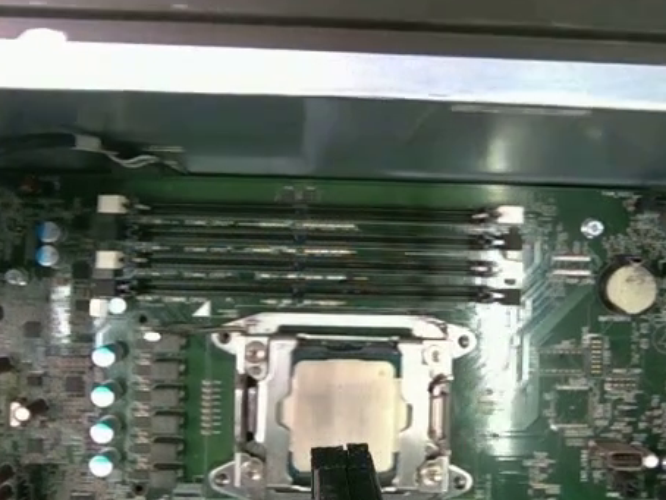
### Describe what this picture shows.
A black gripper reaches over a green computer motherboard with a processor in its socket, a row of long memory slots, and a round coin battery.

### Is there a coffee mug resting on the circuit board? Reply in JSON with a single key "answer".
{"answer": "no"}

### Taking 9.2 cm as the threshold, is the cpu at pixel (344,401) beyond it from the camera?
yes

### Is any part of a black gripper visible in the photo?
Yes, it is.

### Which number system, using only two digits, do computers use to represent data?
Binary

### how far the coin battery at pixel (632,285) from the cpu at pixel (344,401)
around 12.3 cm

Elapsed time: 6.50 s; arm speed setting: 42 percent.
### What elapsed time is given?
The elapsed time is 6.50 s.

